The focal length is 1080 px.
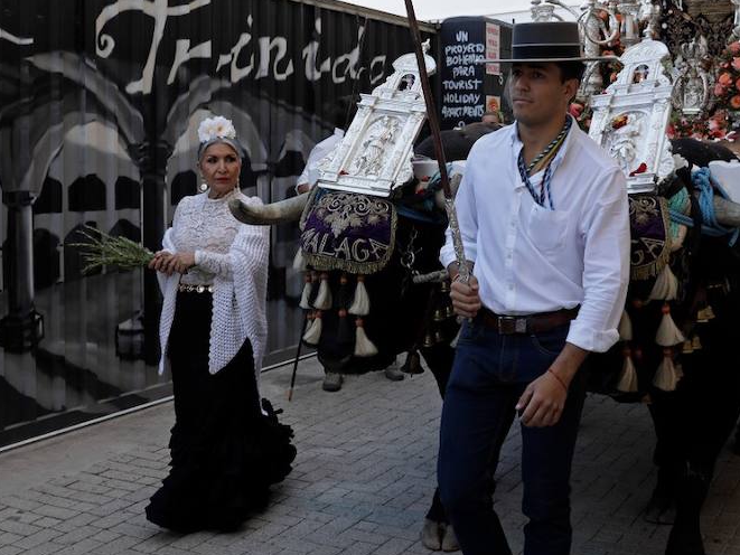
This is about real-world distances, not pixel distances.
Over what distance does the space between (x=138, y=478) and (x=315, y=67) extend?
159 inches

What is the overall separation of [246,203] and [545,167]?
152 cm

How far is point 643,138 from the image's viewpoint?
393 centimetres

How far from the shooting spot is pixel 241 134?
7.78m

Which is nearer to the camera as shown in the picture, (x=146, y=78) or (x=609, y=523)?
(x=609, y=523)

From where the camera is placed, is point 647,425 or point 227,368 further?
point 647,425

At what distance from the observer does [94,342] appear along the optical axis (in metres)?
6.71

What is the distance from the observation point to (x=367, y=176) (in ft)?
13.4

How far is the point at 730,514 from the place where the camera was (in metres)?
4.77

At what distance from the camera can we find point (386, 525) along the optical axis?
4.80m

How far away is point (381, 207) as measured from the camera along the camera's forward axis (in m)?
3.99

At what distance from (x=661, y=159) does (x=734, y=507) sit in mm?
1917

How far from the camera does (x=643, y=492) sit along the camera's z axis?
16.8 feet

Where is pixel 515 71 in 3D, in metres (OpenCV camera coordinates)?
(0.44, -0.62, 3.18)

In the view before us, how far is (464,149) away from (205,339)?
4.54 ft

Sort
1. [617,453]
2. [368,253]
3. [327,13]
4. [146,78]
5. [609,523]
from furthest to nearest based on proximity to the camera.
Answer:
[327,13]
[146,78]
[617,453]
[609,523]
[368,253]

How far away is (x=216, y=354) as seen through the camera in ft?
15.3

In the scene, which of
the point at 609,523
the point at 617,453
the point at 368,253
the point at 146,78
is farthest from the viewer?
the point at 146,78

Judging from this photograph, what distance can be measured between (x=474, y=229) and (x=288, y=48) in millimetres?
5220

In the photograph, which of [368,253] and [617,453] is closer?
[368,253]

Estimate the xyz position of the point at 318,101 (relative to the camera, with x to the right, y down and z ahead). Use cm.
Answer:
(-41, -142, 865)

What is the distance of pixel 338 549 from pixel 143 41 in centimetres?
376

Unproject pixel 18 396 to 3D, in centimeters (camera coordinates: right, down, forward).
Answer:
(-192, 65, 621)
